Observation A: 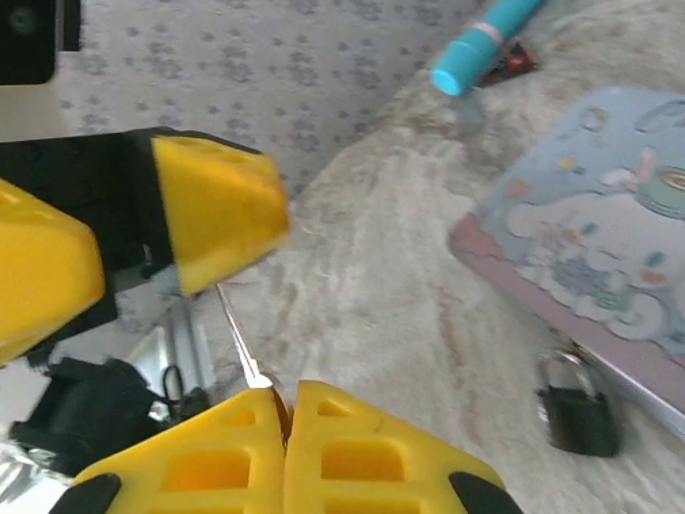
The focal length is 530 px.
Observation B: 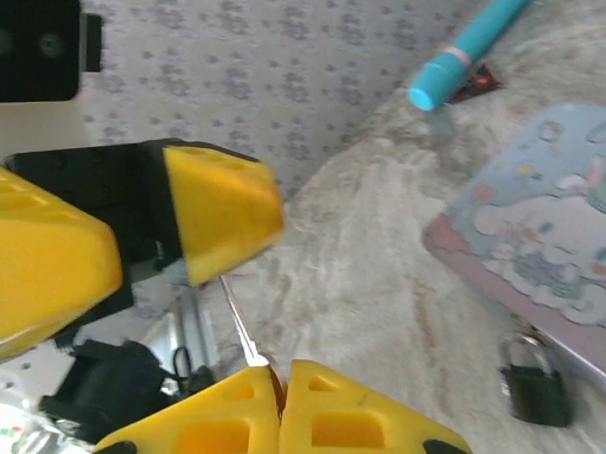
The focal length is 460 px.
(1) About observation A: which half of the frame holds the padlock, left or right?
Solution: right
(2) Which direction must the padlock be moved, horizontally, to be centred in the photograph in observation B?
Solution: left
